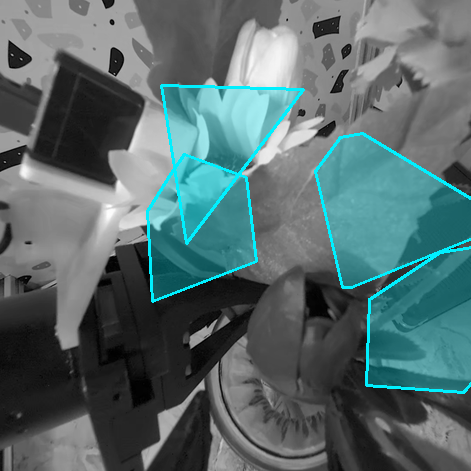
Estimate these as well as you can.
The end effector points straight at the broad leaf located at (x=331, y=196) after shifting 18 mm to the right and 59 mm up.
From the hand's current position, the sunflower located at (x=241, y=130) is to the left.
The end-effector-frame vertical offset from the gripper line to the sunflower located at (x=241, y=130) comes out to 74 mm up.
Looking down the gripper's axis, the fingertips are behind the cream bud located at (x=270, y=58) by 64 mm.
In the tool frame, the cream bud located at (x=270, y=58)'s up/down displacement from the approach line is 96 mm up.
